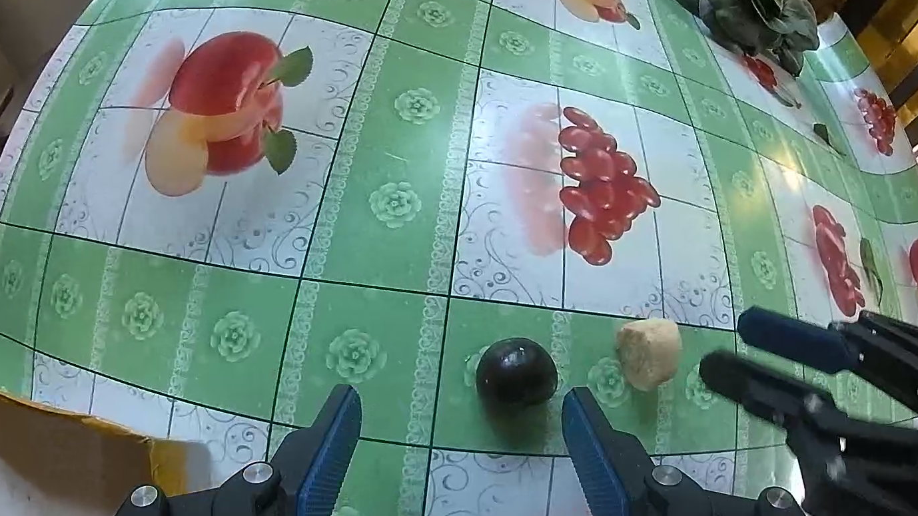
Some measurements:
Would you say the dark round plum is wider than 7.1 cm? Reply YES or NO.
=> NO
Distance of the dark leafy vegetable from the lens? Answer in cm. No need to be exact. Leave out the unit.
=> 24
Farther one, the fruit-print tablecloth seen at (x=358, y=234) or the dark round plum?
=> fruit-print tablecloth
